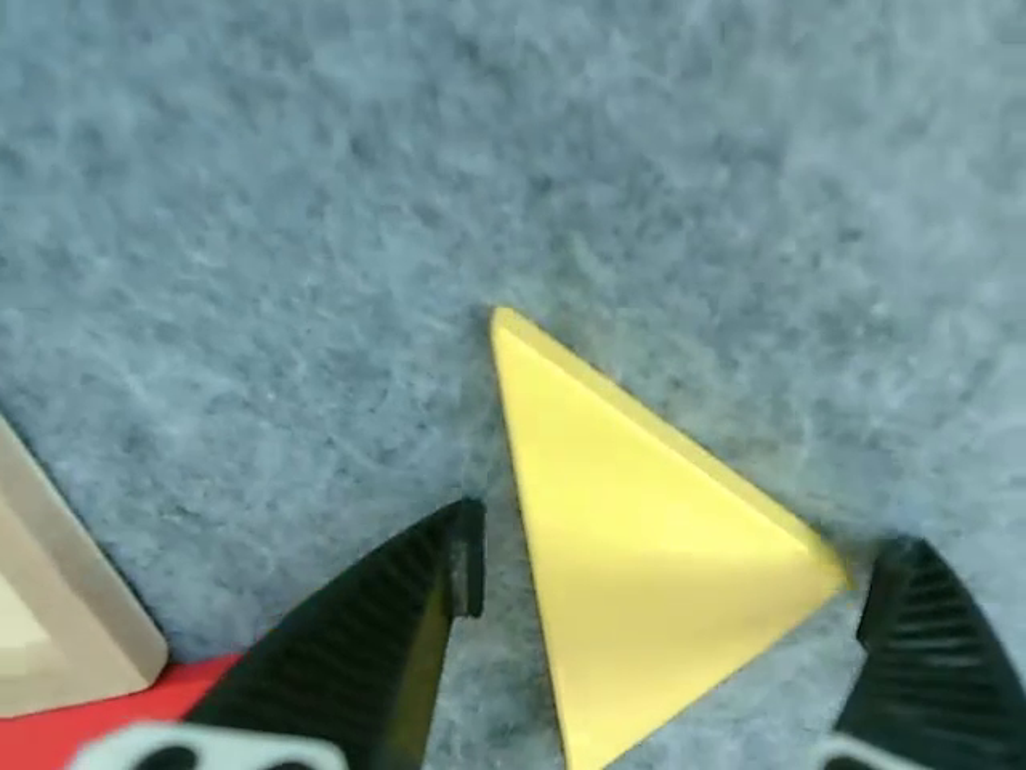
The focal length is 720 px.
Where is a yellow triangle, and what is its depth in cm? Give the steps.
Location: (670, 570)
Edges: (529, 541), (768, 499)
Span in pixels = √((768 − 529)² + (541 − 499)²) = 243 px
Actual span ≈ 3.7 cm
Depth = focal length × actual span / span in pixels = 720 × 3.7 / 243 = 11.0 cm
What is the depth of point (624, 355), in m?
0.11
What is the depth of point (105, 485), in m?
0.12
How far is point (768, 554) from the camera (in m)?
0.11
